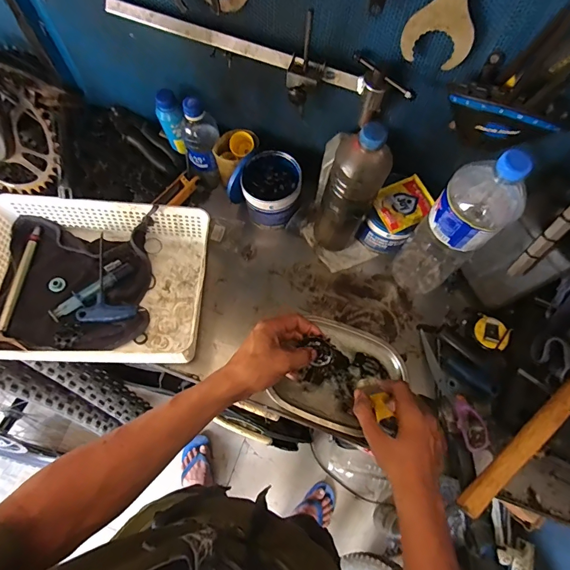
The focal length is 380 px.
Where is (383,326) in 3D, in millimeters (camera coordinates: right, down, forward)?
(167, 70, 646)

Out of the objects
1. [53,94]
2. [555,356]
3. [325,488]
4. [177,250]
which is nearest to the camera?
[53,94]

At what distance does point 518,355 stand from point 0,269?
819 millimetres

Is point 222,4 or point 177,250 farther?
point 177,250

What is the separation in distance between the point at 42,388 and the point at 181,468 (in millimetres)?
650

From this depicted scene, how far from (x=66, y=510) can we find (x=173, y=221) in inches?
16.76

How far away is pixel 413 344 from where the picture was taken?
2.077ft

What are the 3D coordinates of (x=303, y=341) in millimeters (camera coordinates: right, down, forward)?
(25, 76, 513)

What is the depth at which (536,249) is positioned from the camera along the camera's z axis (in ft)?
1.71

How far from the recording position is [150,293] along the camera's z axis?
0.64m

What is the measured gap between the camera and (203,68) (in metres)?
0.57

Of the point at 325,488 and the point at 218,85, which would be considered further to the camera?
the point at 325,488

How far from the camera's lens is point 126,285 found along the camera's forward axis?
24.84 inches

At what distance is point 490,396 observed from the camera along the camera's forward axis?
0.57 meters

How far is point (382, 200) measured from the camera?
0.61 meters

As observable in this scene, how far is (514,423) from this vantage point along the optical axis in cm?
54.0

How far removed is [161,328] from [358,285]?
13.33 inches

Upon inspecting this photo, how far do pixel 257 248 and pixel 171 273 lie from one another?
157 millimetres

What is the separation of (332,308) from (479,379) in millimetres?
251

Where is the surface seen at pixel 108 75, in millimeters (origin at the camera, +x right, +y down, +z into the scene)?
(-316, -375, 683)

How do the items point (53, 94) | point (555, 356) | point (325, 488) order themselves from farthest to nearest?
point (325, 488), point (555, 356), point (53, 94)

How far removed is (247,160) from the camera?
63.5 centimetres

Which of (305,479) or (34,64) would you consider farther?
(305,479)
